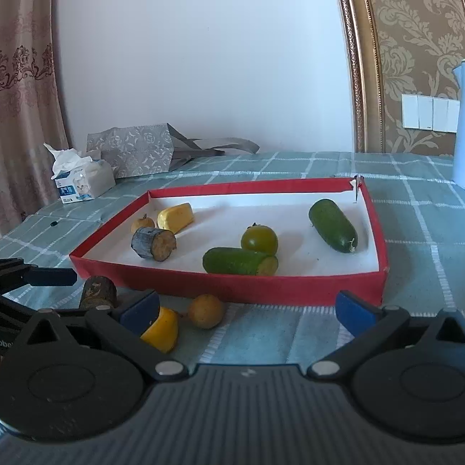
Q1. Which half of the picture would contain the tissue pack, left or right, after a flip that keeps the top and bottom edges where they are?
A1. Right

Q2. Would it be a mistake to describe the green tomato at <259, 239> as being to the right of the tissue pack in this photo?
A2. No

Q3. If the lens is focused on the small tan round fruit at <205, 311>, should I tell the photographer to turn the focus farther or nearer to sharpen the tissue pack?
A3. Farther

